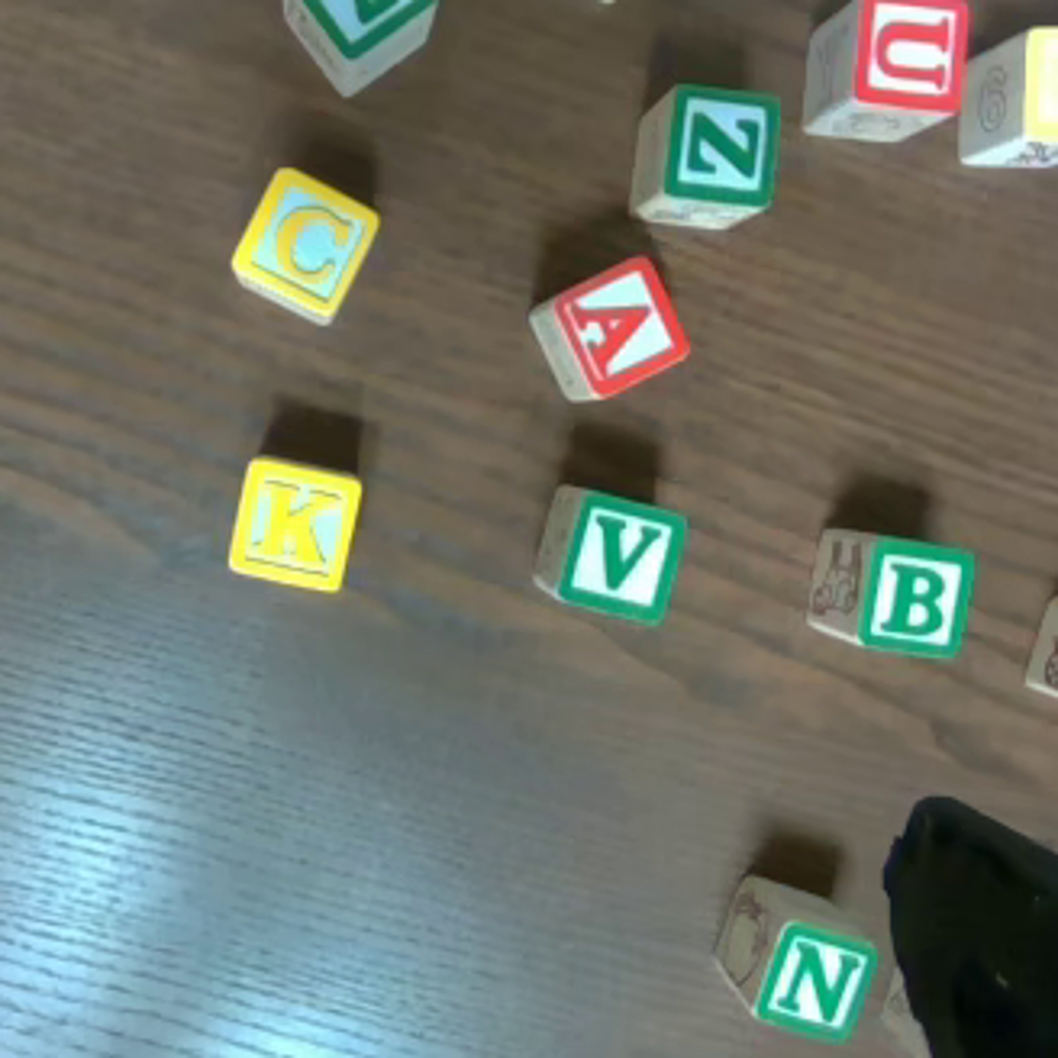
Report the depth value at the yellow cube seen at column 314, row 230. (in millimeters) 269 mm
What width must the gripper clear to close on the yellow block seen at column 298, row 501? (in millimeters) 28 mm
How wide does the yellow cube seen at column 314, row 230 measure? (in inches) 1.2 in
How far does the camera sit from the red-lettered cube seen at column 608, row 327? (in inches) 10.8 in
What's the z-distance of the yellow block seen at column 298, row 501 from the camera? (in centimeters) 27.3 cm
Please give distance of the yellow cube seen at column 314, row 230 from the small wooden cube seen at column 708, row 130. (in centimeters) 10.7 cm
